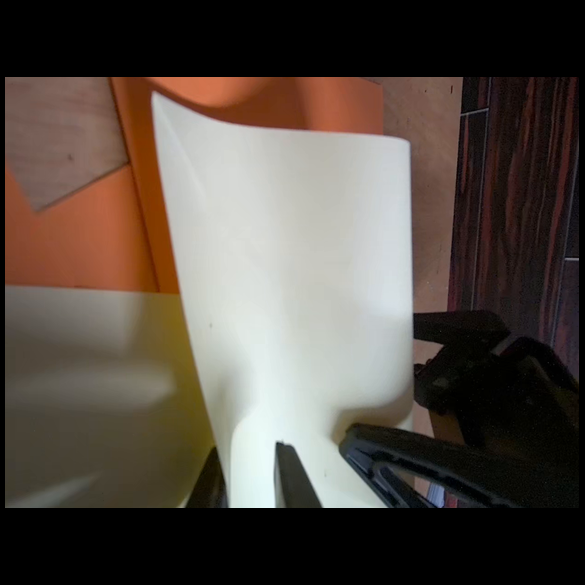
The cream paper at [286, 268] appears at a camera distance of 0.102 m.
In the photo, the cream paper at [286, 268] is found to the right of the gripper.
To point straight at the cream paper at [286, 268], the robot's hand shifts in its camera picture up.
